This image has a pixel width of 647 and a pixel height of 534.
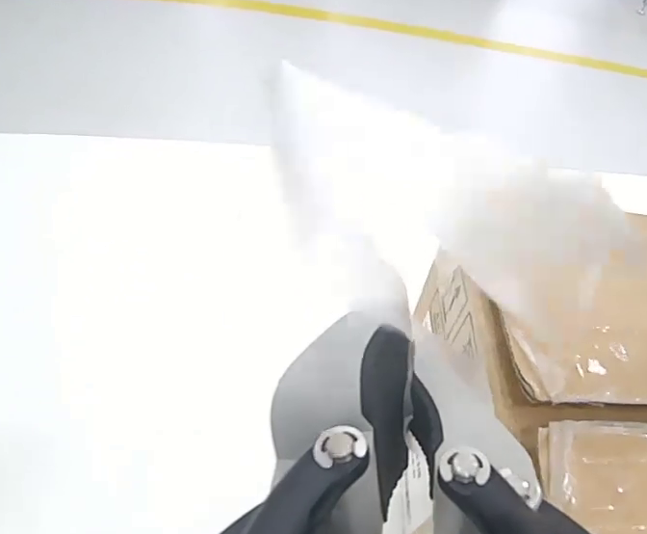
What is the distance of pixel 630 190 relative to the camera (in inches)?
20.21

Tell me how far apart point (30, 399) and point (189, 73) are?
1.60m

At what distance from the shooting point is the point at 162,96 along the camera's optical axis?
5.255 ft

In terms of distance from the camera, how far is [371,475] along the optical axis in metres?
0.08

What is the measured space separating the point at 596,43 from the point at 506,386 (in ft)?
10.09

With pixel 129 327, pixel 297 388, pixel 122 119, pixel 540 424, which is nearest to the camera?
pixel 297 388

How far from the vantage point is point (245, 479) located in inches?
10.77

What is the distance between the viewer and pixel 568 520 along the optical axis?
0.234 ft

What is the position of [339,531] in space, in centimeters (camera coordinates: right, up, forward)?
(0.2, -4.9, 8.0)

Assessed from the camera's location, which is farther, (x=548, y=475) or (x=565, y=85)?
(x=565, y=85)

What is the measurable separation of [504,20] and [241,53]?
58.61 inches

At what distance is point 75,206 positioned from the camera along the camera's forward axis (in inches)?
15.88

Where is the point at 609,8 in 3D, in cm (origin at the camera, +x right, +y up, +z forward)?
(182.6, 168.9, 291.6)

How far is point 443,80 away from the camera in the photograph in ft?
6.48

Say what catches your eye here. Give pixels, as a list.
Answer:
- white printed packet (427, 217)

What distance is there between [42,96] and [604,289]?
169.3 cm

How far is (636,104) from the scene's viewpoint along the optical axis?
213.9 centimetres

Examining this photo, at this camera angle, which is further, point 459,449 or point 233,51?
point 233,51
